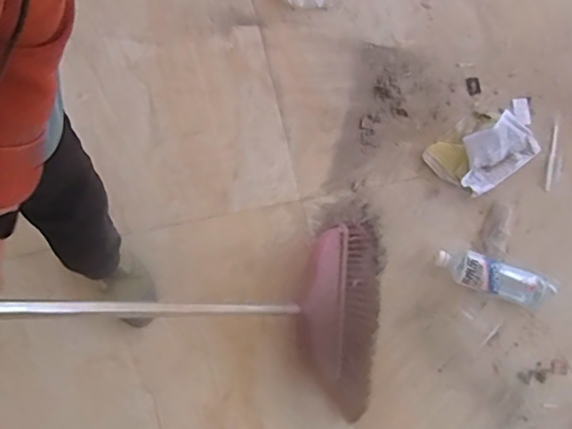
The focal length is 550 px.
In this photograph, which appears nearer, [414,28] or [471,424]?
[471,424]

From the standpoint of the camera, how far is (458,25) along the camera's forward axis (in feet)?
4.15

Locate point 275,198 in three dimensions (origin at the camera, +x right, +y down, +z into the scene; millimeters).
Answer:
(-24, -34, 1124)

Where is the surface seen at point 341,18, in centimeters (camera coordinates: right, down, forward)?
(12.6, -45.8, 126.6)

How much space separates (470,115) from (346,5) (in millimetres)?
386

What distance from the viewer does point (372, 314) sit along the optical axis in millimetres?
1069

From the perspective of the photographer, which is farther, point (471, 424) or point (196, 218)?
point (196, 218)

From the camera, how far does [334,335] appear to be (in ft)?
3.40

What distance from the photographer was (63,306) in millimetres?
640

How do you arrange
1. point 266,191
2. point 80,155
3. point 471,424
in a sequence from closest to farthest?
point 80,155
point 471,424
point 266,191

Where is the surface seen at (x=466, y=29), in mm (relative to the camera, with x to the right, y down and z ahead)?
(408, -423, 1263)

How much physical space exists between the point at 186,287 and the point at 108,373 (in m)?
0.21

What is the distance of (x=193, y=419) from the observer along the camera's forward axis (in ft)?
3.29

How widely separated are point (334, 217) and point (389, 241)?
116 millimetres

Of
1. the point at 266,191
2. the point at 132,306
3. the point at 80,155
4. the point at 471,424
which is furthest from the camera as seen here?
the point at 266,191

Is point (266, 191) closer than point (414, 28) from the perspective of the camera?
Yes

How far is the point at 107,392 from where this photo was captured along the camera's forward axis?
1009mm

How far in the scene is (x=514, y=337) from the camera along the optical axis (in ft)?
3.44

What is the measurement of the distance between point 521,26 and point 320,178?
1.909 ft

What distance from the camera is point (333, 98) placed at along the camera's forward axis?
1207 millimetres

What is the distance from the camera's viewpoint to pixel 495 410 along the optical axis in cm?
102.2

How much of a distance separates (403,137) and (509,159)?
0.695ft

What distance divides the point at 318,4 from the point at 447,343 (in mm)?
796
